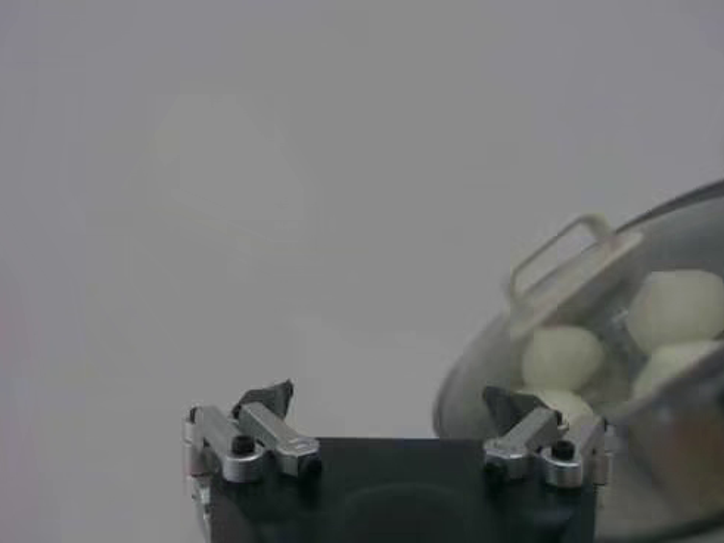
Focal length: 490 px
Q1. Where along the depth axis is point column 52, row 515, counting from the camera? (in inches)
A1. 27.9 in

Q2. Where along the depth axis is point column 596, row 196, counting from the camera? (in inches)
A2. 25.9 in

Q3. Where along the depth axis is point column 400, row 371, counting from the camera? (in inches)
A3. 26.9 in

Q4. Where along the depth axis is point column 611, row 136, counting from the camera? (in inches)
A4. 25.7 in

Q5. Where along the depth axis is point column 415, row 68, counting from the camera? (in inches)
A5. 26.7 in

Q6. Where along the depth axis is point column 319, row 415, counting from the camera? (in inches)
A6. 27.1 in

